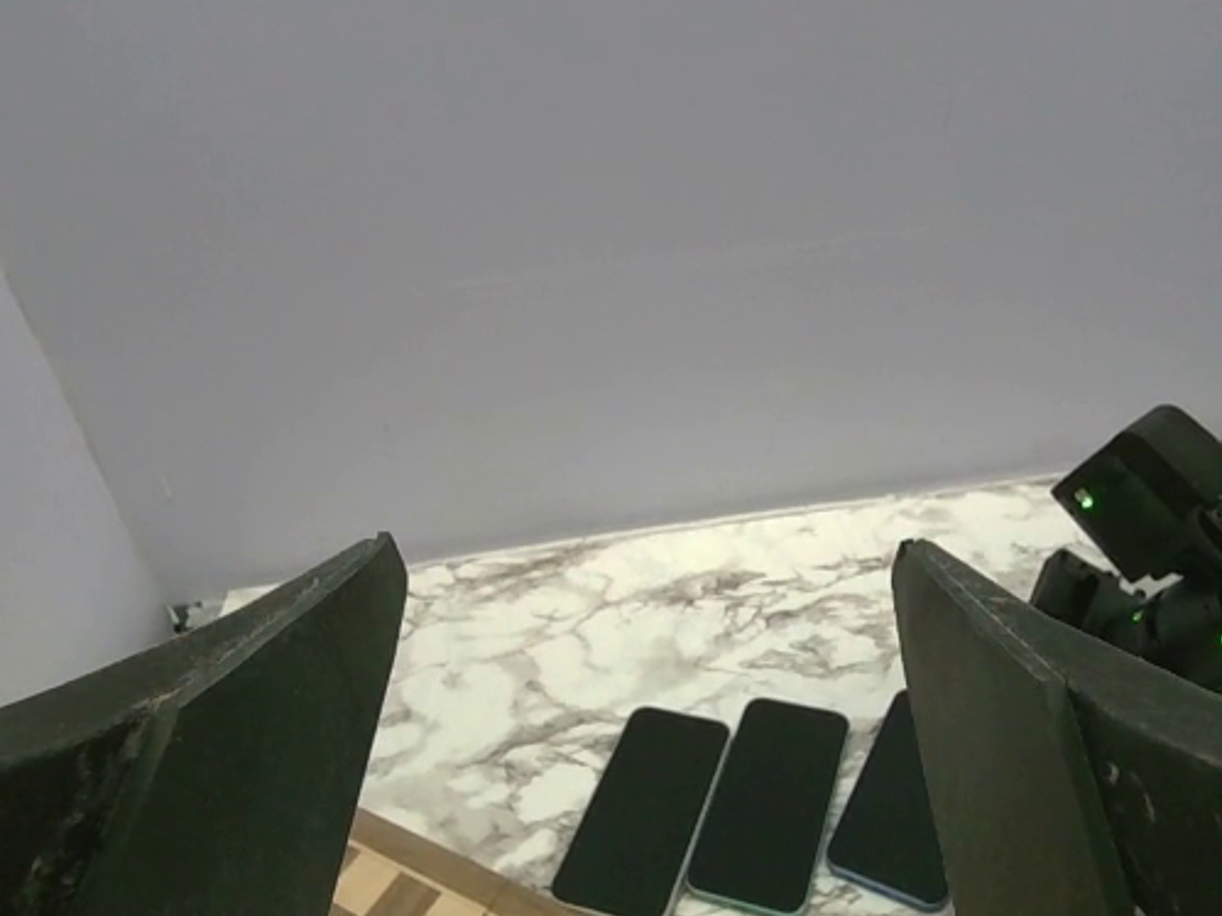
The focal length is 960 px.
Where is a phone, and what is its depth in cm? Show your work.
Location: (760, 843)
Edge pixels: (716, 790), (827, 822)
Apparent span = √((827 - 716)² + (822 - 790)²) = 116 px
True span ≈ 6.9 cm
Depth = focal length × true span / apparent span = 960 × 6.9 / 116 = 57.1 cm
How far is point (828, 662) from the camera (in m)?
0.684
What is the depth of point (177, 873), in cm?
8.5
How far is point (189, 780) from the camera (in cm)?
8.7
